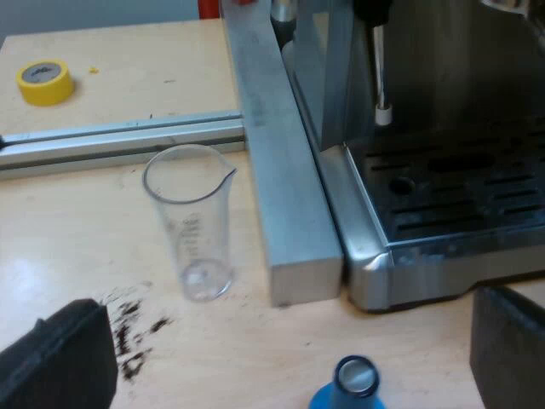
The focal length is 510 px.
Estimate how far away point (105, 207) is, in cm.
46.5
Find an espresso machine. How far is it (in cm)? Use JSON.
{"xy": [419, 94], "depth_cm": 40.6}
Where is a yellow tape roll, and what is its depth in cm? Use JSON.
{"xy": [44, 81], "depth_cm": 55.7}
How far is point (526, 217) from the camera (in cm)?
37.3
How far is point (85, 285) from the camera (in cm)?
40.7
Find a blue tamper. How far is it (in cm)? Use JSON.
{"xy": [352, 389], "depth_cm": 27.5}
